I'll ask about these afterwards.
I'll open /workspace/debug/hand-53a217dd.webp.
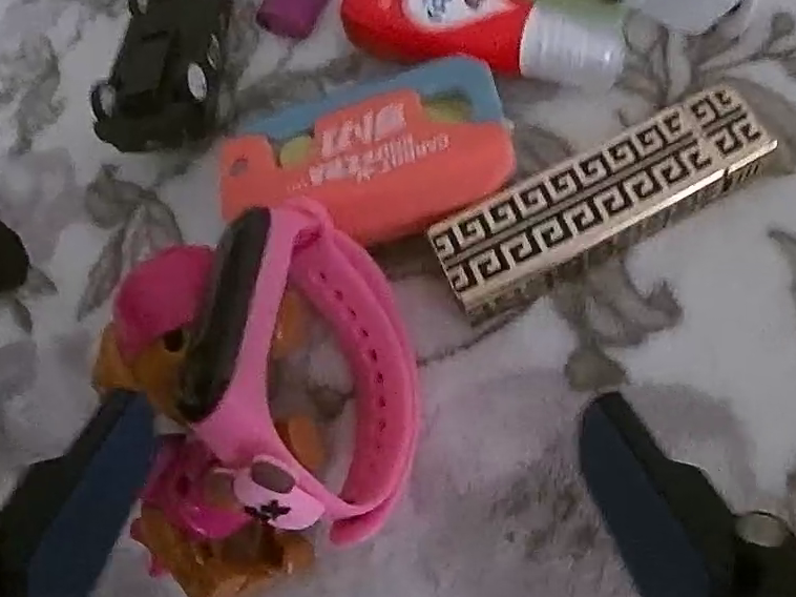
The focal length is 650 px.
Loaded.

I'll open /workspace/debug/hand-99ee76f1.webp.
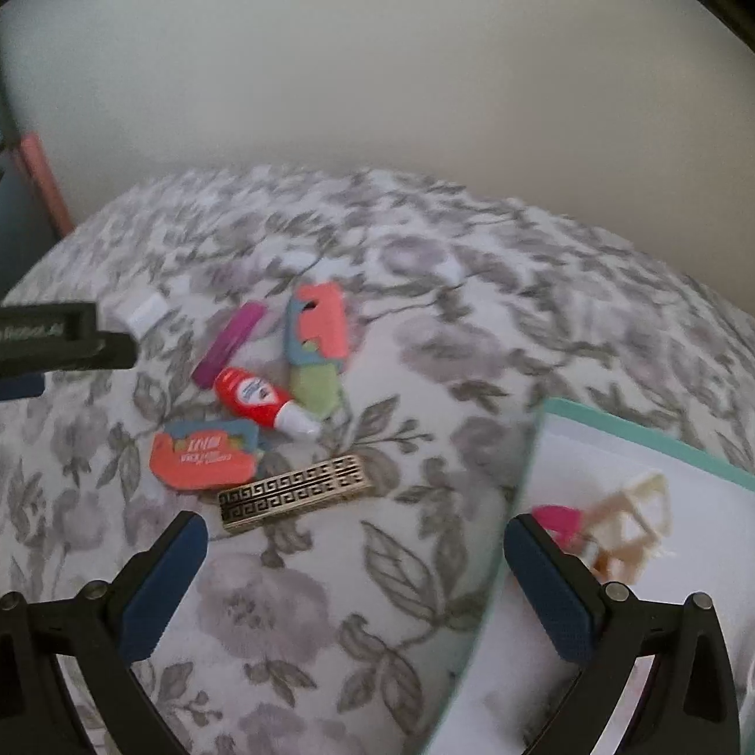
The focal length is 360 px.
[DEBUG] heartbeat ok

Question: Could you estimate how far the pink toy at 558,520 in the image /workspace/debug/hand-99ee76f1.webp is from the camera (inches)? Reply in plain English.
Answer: I'd estimate 5.1 inches.

